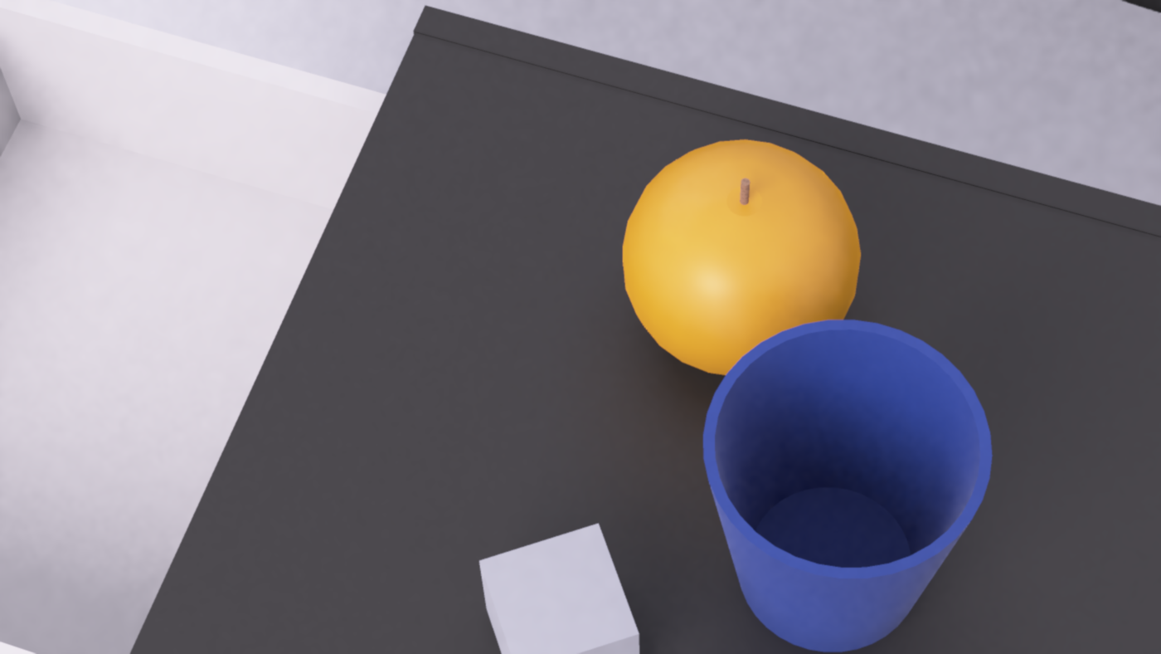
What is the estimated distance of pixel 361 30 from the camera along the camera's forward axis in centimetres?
122.7

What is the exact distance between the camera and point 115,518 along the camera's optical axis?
85.5 centimetres

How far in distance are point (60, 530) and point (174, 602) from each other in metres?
0.139

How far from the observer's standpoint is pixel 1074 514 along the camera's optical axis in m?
0.734

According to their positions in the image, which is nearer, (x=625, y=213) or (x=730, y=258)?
(x=730, y=258)

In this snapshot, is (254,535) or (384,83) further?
(384,83)

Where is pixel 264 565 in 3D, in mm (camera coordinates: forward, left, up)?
(733, 91, -69)

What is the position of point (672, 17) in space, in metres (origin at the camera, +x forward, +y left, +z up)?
(1.225, -0.045, 0.149)

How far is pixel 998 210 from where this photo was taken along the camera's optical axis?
78.3cm

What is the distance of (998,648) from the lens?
0.714m

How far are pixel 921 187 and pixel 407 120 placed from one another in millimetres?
163

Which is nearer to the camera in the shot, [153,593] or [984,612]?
[984,612]

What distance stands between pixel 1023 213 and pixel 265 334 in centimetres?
27.0

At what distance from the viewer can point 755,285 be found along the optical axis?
2.323 feet

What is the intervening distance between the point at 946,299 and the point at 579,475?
0.410 ft

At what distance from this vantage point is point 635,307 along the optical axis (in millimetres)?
735

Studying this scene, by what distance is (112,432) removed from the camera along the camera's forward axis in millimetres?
871
